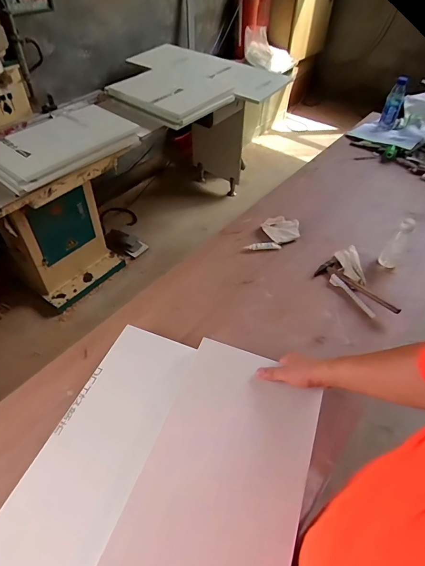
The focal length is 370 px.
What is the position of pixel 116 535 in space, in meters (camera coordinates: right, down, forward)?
(-0.175, 0.462, 0.677)

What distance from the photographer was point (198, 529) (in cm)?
69.7

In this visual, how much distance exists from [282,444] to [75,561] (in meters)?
0.414

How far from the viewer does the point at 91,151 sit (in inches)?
56.30

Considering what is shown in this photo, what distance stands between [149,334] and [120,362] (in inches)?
3.52

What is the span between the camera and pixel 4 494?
65.6cm

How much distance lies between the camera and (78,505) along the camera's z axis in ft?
2.210

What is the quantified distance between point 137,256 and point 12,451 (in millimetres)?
1570

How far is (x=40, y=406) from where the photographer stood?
75.1cm

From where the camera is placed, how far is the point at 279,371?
71.3cm

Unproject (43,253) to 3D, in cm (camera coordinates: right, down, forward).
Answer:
(-80.5, -14.3, 174.4)

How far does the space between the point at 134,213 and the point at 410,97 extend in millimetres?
1718

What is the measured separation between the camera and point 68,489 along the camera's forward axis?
0.678 m

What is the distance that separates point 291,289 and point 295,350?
6.90 inches

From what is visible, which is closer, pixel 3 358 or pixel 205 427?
pixel 205 427

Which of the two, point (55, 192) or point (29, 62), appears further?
point (29, 62)

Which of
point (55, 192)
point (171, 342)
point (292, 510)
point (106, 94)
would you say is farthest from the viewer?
point (106, 94)

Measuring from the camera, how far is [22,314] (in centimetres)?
186.3

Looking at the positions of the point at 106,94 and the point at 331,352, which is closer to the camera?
the point at 331,352

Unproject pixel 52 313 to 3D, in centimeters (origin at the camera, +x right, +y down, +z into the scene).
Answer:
(-81.4, 15.4, 187.2)

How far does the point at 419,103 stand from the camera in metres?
1.849

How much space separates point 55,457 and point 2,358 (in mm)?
1168

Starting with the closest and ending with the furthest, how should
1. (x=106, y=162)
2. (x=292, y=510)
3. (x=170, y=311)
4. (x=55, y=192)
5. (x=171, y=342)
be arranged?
(x=292, y=510) < (x=171, y=342) < (x=170, y=311) < (x=55, y=192) < (x=106, y=162)
